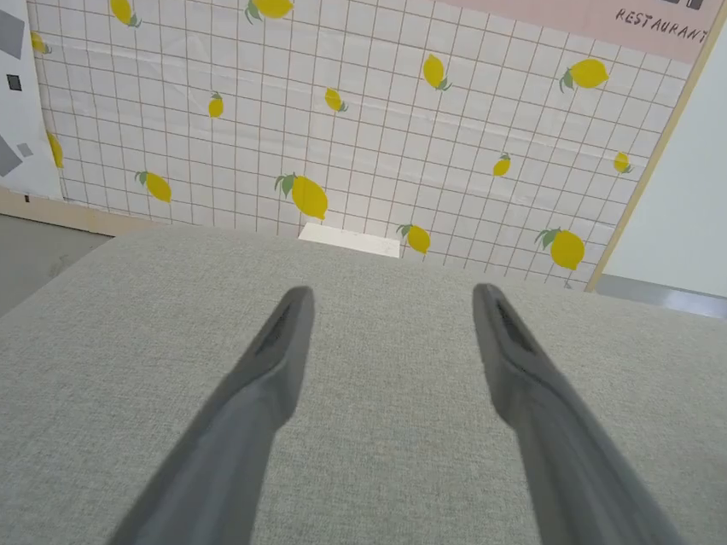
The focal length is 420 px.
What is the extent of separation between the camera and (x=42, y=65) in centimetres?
79.8

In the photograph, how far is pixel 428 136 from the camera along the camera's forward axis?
81.2 cm

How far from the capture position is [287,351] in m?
0.09

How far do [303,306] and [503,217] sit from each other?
2.789 ft

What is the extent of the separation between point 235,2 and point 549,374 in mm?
852

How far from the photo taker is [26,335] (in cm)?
27.4

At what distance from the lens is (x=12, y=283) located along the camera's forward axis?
2.732ft

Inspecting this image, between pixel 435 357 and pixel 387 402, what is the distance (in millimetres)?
56

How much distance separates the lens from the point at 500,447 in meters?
0.23

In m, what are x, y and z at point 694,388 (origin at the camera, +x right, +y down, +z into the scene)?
(0.251, 0.089, 0.304)

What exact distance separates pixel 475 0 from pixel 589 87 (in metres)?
0.26

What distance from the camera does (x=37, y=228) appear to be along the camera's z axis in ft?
3.27

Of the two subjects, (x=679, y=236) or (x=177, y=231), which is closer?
(x=177, y=231)

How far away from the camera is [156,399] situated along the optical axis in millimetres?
236

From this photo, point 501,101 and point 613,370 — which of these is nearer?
point 613,370

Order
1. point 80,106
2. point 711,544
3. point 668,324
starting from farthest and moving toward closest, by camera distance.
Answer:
1. point 80,106
2. point 668,324
3. point 711,544

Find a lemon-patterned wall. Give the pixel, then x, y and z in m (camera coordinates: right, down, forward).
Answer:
(344, 106), at (-0.037, -0.321, 0.798)

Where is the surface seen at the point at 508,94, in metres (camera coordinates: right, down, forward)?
(0.268, -0.333, 0.760)
